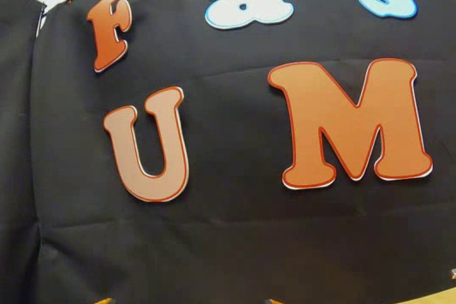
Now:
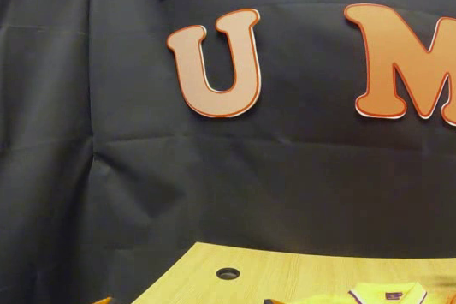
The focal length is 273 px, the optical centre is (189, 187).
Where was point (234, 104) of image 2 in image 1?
[167, 188]
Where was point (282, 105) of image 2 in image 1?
[211, 188]
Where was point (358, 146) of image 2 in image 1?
[290, 218]
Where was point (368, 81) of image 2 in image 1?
[294, 152]
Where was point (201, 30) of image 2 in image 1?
[132, 111]
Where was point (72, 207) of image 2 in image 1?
[25, 289]
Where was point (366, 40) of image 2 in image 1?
[290, 107]
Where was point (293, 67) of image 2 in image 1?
[218, 146]
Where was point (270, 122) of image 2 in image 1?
[202, 205]
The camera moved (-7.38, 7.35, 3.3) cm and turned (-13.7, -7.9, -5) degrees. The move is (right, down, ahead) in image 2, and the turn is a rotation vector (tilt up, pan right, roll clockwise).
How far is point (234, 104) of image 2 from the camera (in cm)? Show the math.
Match in image 1: (167, 188)
Lens distortion: too large to triangulate
Estimated depth: about 67.2 cm
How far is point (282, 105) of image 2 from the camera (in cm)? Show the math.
Match in image 1: (211, 188)
Lens distortion: too large to triangulate
Estimated depth: about 60.7 cm
